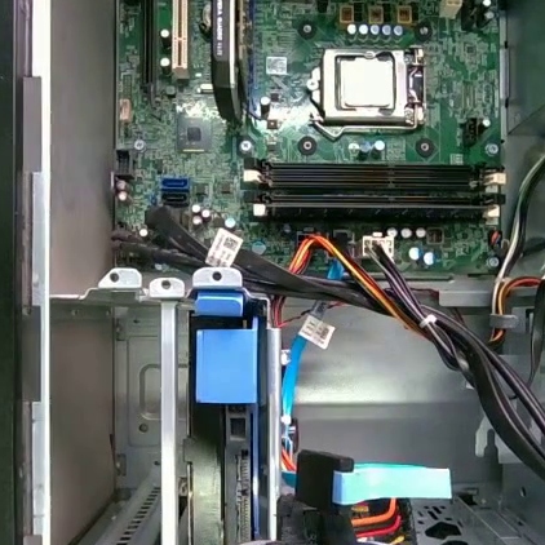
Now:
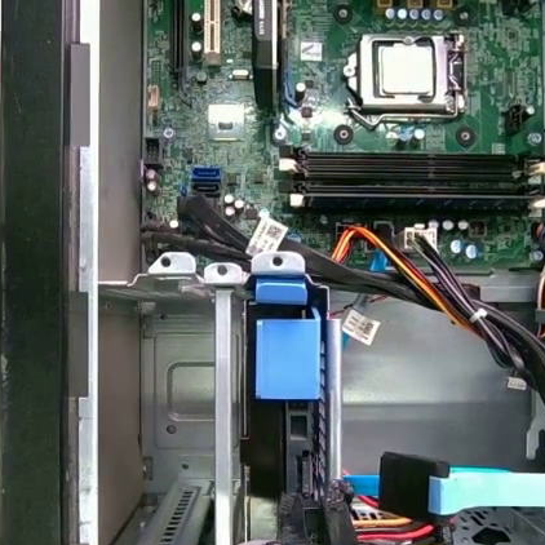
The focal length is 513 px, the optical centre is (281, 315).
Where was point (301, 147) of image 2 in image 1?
[265, 159]
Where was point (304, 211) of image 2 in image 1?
[268, 220]
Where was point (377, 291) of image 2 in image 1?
[332, 298]
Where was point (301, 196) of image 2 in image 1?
[264, 207]
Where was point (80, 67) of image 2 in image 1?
[32, 99]
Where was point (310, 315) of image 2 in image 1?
[249, 325]
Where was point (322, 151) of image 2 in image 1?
[286, 162]
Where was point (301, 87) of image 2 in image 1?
[266, 100]
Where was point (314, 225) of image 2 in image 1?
[279, 233]
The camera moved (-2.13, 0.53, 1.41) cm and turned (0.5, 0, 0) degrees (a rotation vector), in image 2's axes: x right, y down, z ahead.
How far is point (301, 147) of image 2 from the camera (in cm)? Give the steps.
In image 1: (265, 159)
Lens distortion: small
With the camera's turn undone = (265, 159) rotated by (-0.5, 0, 0) degrees = (265, 164)
Parallax in x = 265 - 301 = -36 px
Pixels from centre = 265 - 281 = -16 px
Depth = (focal length · move right - pixels from centre · move ahead) / parallax = (513 · (-2.13) - (-16) · 1.41) / (-36) = (-1092.69 - (-22.56)) / (-36) = -1070.13 / (-36) = 29.7 cm
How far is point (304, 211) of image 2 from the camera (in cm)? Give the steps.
In image 1: (268, 220)
Lens distortion: small
With the camera's turn undone = (268, 220) rotated by (-0.5, 0, 0) degrees = (268, 225)
Parallax in x = 268 - 304 = -36 px
Pixels from centre = 268 - 281 = -13 px
Depth = (focal length · move right - pixels from centre · move ahead) / parallax = (513 · (-2.13) - (-13) · 1.41) / (-36) = (-1092.69 - (-18.33)) / (-36) = -1074.36 / (-36) = 29.8 cm
